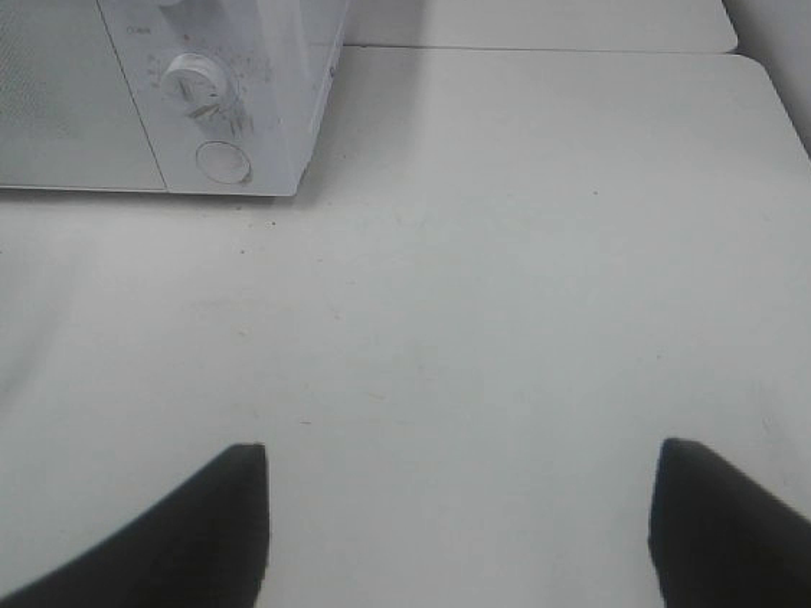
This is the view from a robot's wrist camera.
Depth aside, aligning with the microwave @ x=175, y=75 needs a move of 165mm left and 46mm up.
Along the tool axis, the microwave @ x=175, y=75 sits beyond the tool tip by 361mm.
